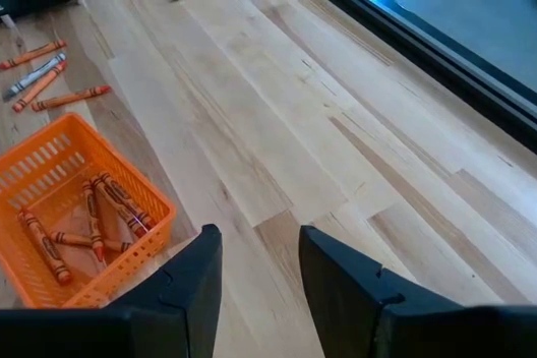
The orange basket near column 32, row 179 — how far ahead of the fingertips along the approach axis?
Approx. 18.5 centimetres
the 3d offset from hand to the grey crayon near column 30, row 79 in hand frame
26.4 centimetres to the left / 3.3 centimetres up / 32.6 centimetres forward
am i left of the orange basket near column 32, row 179
Return a boolean.
False
